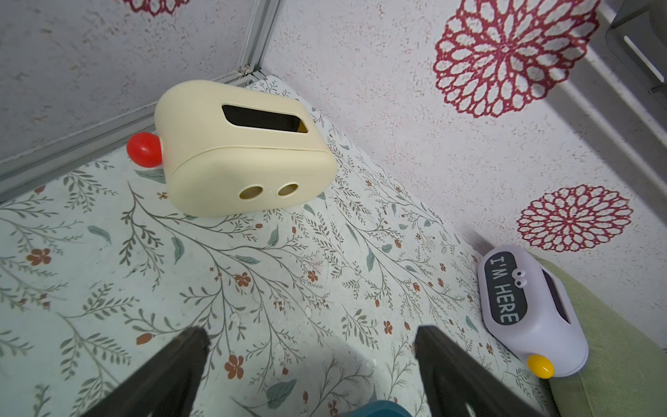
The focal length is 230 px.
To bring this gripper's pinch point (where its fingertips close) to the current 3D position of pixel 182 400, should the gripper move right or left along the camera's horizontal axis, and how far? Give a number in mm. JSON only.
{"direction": "left", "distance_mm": 46}

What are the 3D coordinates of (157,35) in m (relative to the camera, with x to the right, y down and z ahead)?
(-0.206, -0.207, 0.300)

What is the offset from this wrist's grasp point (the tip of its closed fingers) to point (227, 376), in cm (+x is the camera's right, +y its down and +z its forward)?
(-7.8, 8.7, 10.7)

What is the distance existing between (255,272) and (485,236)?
581mm

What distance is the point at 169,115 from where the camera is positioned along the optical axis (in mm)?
213

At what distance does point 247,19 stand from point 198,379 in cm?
53.3

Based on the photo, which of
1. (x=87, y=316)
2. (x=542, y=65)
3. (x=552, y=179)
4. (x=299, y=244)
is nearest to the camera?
(x=87, y=316)

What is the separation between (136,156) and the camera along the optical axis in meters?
0.206

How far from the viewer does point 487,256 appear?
49.9 cm

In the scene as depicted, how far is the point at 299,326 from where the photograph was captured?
0.255 metres

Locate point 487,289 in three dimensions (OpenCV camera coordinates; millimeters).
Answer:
(331, 150, 452)

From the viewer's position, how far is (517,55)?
0.375 meters

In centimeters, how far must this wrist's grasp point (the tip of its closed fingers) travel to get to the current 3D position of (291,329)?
17.2

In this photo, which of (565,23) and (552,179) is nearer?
(565,23)

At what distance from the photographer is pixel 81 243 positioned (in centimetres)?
19.8

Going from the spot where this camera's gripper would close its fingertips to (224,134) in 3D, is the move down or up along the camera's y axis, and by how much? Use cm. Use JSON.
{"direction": "up", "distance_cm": 11.0}

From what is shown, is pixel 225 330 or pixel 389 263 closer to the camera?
pixel 225 330

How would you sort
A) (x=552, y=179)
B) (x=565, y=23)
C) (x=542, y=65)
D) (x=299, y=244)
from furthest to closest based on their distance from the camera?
(x=552, y=179), (x=542, y=65), (x=565, y=23), (x=299, y=244)

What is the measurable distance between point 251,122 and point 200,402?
0.234 meters

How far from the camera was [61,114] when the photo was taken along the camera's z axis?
258 millimetres

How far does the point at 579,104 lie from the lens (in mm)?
386

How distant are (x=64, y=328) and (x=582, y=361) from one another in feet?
2.064

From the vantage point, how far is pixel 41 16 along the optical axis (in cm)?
19.8

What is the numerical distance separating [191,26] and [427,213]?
0.540 meters

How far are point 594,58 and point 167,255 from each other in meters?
0.627

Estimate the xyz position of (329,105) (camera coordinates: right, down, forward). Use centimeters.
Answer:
(2.6, -21.5, 52.8)

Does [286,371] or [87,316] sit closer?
[87,316]
